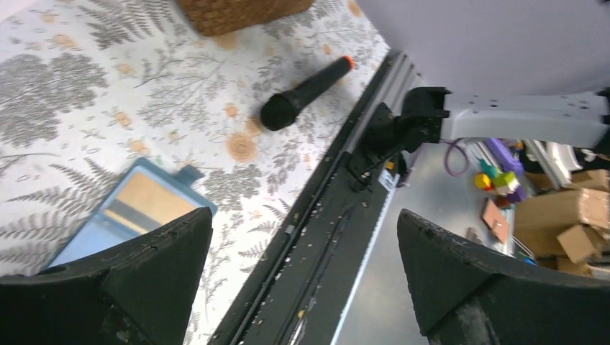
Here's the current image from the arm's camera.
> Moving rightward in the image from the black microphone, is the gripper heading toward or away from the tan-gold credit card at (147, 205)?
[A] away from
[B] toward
A
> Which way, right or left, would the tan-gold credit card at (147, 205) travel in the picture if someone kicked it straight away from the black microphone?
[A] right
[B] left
B
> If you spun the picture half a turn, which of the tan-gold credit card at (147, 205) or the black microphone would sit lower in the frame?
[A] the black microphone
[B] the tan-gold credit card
A
